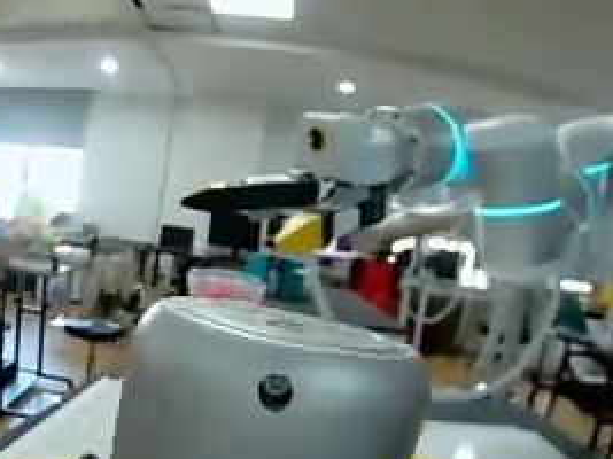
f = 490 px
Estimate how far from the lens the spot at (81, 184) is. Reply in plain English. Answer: The estimated depth of the spot at (81, 184) from the camera is 15.5 ft.
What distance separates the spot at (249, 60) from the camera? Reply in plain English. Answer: The camera sees the spot at (249, 60) at a depth of 13.3 ft.
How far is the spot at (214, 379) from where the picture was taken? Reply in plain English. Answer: The range from the camera to the spot at (214, 379) is 0.2 ft.
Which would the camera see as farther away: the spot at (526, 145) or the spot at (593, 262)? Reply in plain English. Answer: Of the spot at (526, 145) and the spot at (593, 262), the more remote from the camera is the spot at (593, 262).
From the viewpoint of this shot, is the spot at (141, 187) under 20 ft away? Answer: yep
